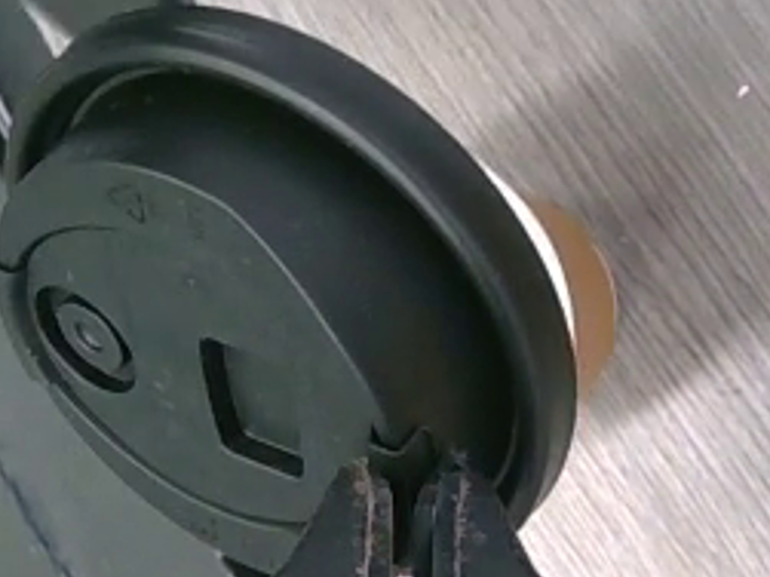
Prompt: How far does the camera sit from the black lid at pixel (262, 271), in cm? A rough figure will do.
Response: 13 cm, roughly.

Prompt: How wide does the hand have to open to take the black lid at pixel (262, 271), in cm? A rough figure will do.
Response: My estimate is 7 cm.

